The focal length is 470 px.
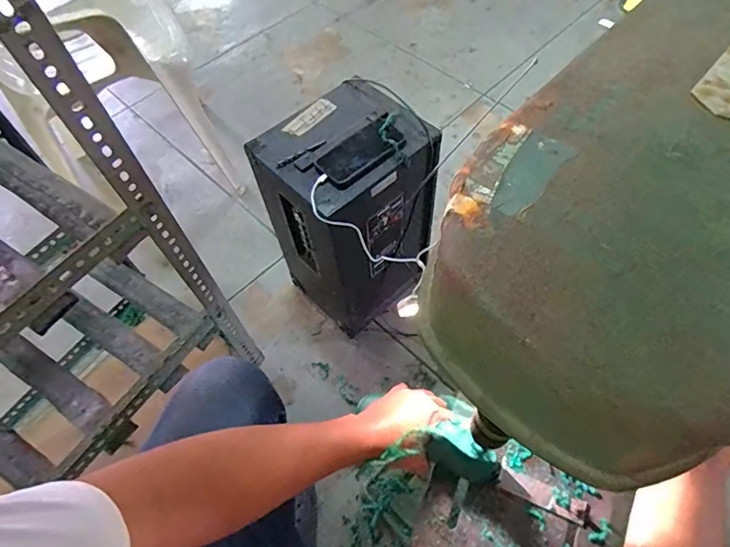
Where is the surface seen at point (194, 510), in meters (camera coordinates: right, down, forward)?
(-0.146, 0.205, 0.412)

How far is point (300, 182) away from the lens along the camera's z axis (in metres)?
0.848

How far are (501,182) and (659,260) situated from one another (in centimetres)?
6.4

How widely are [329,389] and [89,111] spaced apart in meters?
0.862

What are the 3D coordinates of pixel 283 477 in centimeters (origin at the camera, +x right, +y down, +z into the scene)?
(-8.2, 20.7, 48.0)

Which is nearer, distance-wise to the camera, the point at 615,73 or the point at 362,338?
the point at 615,73

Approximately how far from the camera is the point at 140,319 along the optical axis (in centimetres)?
120.7

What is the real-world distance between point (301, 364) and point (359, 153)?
1.973 feet

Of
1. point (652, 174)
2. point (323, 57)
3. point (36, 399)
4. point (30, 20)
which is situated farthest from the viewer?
point (323, 57)

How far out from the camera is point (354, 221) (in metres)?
0.830

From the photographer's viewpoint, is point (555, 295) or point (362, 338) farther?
point (362, 338)

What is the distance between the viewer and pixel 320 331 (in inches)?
49.61

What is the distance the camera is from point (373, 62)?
1860 mm

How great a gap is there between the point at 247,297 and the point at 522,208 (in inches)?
48.55

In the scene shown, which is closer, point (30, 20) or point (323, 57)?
point (30, 20)

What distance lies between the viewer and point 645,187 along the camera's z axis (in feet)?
0.580

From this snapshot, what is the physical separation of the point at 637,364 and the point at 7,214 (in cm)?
209.4

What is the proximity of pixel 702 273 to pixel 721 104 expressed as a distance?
0.305 ft

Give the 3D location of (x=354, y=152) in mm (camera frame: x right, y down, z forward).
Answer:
(-19, -224, 865)

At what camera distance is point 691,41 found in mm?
226

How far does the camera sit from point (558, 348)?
156mm

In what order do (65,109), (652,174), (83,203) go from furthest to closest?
(83,203), (65,109), (652,174)

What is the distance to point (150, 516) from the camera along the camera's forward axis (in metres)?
0.384
